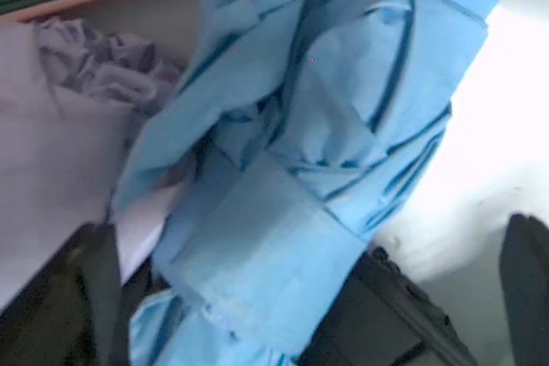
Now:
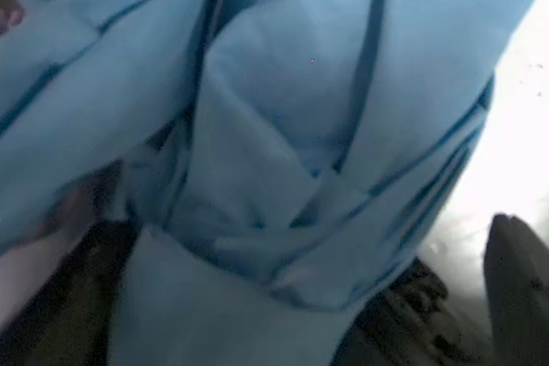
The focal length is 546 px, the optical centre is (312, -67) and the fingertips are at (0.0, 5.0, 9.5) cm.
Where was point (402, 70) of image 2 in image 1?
[415, 75]
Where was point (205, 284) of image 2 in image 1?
[289, 195]
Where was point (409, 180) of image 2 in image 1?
[408, 150]
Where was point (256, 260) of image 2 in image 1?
[319, 186]
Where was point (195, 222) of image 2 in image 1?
[284, 157]
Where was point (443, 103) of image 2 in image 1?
[432, 101]
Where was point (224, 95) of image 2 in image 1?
[319, 75]
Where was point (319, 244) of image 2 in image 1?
[355, 183]
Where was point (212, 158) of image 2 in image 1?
[301, 116]
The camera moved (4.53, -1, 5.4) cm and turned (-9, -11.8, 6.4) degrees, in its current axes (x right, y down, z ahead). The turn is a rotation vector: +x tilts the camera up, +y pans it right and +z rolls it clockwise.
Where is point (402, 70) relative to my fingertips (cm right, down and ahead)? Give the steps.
In image 1: (415, 75)
Lens distortion: small
Corrected for the turn = (415, 75) rotated by (9, 11.8, -6.4) degrees = (545, -27)
Parallax in x = 545 − 402 = 143 px
Pixels from centre = 545 − 312 = 233 px
Depth = (focal length × move right − pixels from centre × move ahead) ÷ parallax = (546 × 4.53 − 233 × 5.4) ÷ 143 = (2473.38 − 1258.2) ÷ 143 = 1215.18 ÷ 143 = 8.5 cm
Right of the camera = (x − centre x) × depth ÷ focal length = (402 − 312) × 8.5 ÷ 546 = 1.4 cm
Down from the camera = (y − centre y) × depth ÷ focal length = (70 − (-67)) × 8.5 ÷ 546 = 2.1 cm
Offset = (right, down, depth) − fingertips = (1.4, 2.1, 8.5) − (0.0, 5.0, 9.5) = (1.4, -2.9, -1.0) cm
Between the fingers? no
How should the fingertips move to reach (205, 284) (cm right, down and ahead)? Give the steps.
In image 1: (289, 195)
Lens distortion: small
Corrected for the turn = (289, 195) rotated by (9, 11.8, -6.4) degrees = (424, 94)
Parallax in x = 424 − 205 = 219 px
Pixels from centre = 424 − 312 = 112 px
Depth = (focal length × move right − pixels from centre × move ahead) ÷ parallax = (546 × 4.53 − 112 × 5.4) ÷ 219 = (2473.38 − 604.8) ÷ 219 = 1868.58 ÷ 219 = 8.5 cm
Right of the camera ≈ -1.7 cm
Down from the camera ≈ 5.1 cm
Offset = (right, down, depth) − fingertips = (-1.7, 5.1, 8.5) − (0.0, 5.0, 9.5) = (-1.7, 0.1, -1.0) cm
Between the fingers? yes
